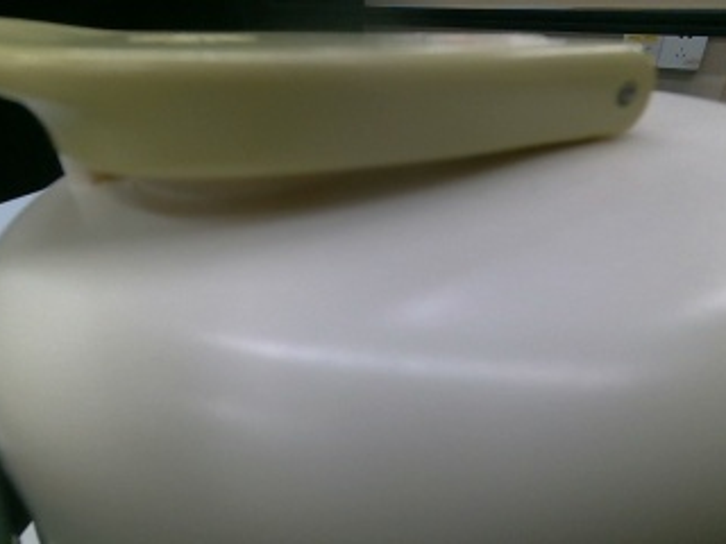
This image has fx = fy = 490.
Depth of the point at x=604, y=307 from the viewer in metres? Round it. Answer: about 0.05 m
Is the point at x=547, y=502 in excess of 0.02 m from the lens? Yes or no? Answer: yes
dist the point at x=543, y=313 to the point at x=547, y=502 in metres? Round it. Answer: about 0.02 m
